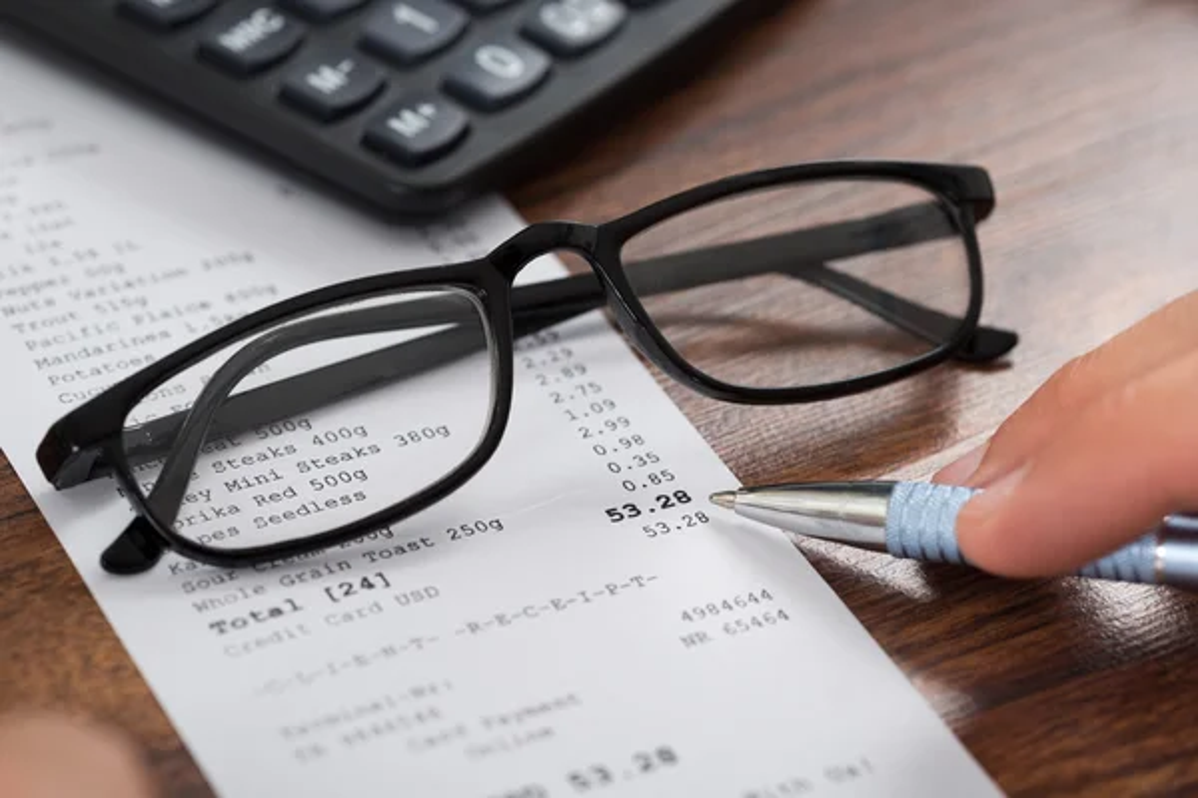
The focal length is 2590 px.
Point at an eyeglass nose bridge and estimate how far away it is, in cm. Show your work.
Location: (544, 244)
Opposite edges: (488, 258), (598, 230)
Apparent size = sqrt((598 - 488)**2 + (258 - 230)**2) = 114 px
Actual size ~ 1.6 cm
Depth = focal length * actual size / apparent size = 2590 * 1.6 / 114 = 36.4 cm
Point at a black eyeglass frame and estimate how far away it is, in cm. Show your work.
Location: (494, 306)
Opposite edges: (46, 473), (989, 210)
Apparent size = sqrt((989 - 46)**2 + (473 - 210)**2) = 979 px
Actual size ~ 13.7 cm
Depth = focal length * actual size / apparent size = 2590 * 13.7 / 979 = 36.2 cm
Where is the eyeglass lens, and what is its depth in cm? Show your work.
Location: (314, 425)
Opposite edges: (138, 489), (490, 350)
Apparent size = sqrt((490 - 138)**2 + (489 - 350)**2) = 378 px
Actual size ~ 5.2 cm
Depth = focal length * actual size / apparent size = 2590 * 5.2 / 378 = 35.6 cm
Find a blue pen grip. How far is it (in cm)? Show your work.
Location: (939, 533)
Opposite edges: (887, 513), (1155, 569)
Apparent size = sqrt((1155 - 887)**2 + (569 - 513)**2) = 274 px
Actual size ~ 3.5 cm
Depth = focal length * actual size / apparent size = 2590 * 3.5 / 274 = 33.1 cm
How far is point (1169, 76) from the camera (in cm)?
43.4
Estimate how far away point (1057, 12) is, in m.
0.449
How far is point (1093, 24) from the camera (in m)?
0.445
